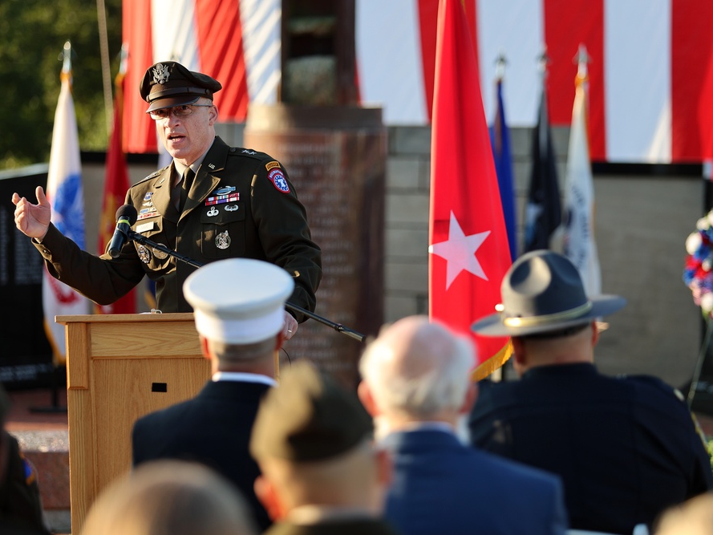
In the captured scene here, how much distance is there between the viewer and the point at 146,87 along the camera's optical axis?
920 cm

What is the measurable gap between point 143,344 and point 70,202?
1127cm

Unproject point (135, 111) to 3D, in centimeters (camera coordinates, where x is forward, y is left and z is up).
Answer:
(2443, 230, 163)

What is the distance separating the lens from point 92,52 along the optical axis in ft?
154

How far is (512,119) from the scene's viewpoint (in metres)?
22.3

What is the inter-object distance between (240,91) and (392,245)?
2474 millimetres

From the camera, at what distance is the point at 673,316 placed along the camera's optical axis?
20678 millimetres

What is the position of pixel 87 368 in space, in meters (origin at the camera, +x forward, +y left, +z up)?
(7.62, 0.87, -0.33)

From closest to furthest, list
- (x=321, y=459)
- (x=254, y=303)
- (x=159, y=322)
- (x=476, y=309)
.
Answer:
(x=321, y=459) < (x=254, y=303) < (x=159, y=322) < (x=476, y=309)

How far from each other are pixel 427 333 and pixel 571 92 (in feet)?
56.7

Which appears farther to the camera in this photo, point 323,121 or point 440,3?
point 323,121

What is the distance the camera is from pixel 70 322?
755 cm

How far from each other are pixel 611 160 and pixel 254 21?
3.84 m

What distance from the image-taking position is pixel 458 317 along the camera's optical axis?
1060cm

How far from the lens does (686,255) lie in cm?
2071

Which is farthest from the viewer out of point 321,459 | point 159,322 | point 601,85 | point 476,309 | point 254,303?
point 601,85

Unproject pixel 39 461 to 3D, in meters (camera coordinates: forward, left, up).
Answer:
(12.48, 1.68, -1.03)

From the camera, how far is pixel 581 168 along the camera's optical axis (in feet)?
60.7

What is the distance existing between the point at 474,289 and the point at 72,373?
133 inches

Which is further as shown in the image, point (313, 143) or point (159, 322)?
point (313, 143)

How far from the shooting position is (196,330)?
7572mm

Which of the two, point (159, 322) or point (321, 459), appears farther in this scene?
point (159, 322)

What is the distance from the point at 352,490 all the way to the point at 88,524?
1.52 ft
